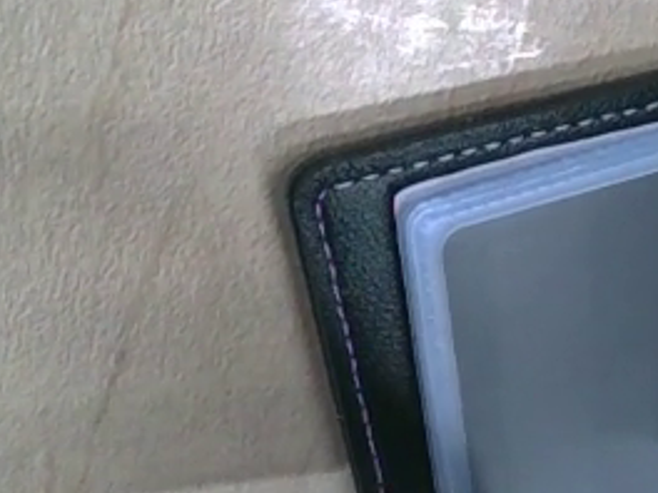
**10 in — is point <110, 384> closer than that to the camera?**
Yes

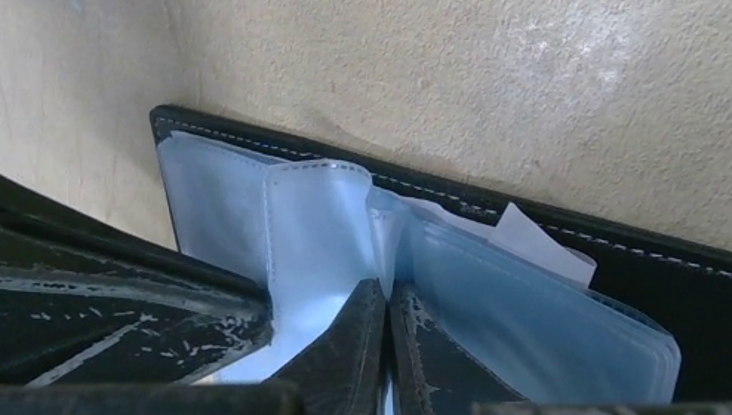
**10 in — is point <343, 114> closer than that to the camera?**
Yes

